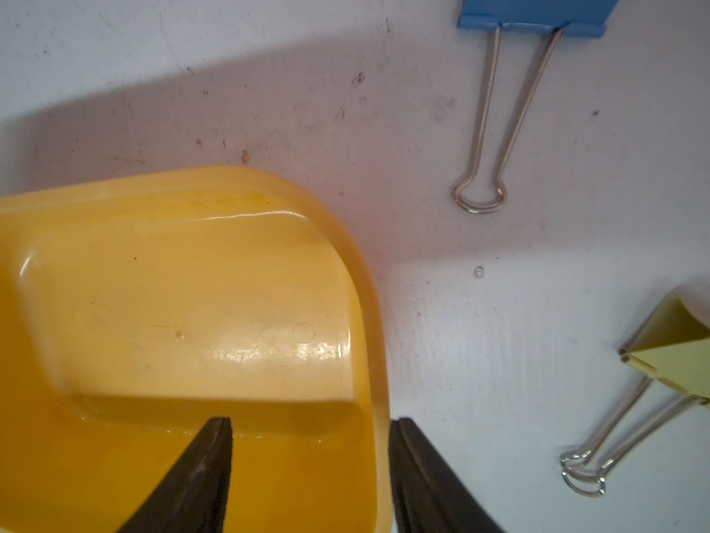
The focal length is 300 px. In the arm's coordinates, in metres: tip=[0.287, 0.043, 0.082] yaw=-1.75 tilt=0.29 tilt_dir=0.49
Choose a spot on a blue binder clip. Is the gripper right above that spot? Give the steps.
Blue binder clip: at (556, 17)
Where the gripper would land: (345, 334)
Offset right in the image ≈ 0.077 m
Offset up in the image ≈ 0.130 m
Image right, in the arm's axes = (cos(yaw), sin(yaw)) = (cos(-1.75), sin(-1.75)) = (-0.178, -0.984)
Image up, in the arm's axes = (-sin(yaw), cos(yaw)) = (0.984, -0.178)
Move = offset right * image right + offset up * image up = 0.077 * (-0.178, -0.984) + 0.130 * (0.984, -0.178) = (0.114, -0.099) m
Target = tip + move = (0.287, 0.043) + (0.114, -0.099) = (0.401, -0.056) m
Distance to move = sqrt(0.114^2 + (-0.099)^2) = 0.151 m
Lined up (within 0.02 m)? 0.151 >= 0.02, so no
